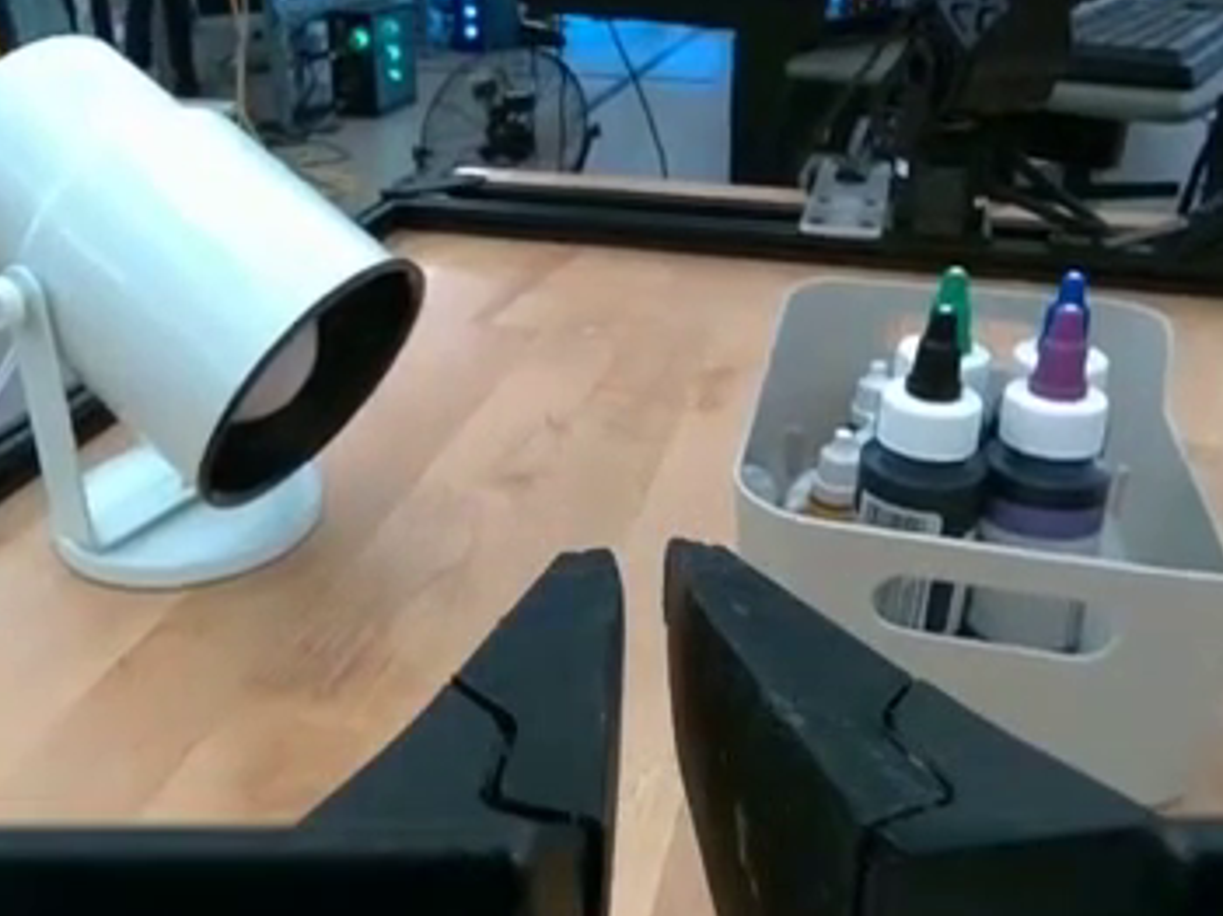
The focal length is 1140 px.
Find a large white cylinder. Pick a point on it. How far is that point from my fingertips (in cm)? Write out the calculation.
Where the fingertips would meet: at (631, 575), depth ≈ 11.0 cm
Large white cylinder: at (232, 305), depth ≈ 35.9 cm
Forward = object depth - fingertip depth = 35.9 - 11.0 = 24.9 cm
Right of the fingertips ≈ -10.3 cm
Down from the fingertips ≈ -4.1 cm
Total distance = √(forward² + right² + down²) = √(24.9² + (-10.3)² + (-4.1)²) = 27.3 cm
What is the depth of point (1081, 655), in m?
0.30
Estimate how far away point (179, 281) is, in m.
0.36
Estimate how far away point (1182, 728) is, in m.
0.30
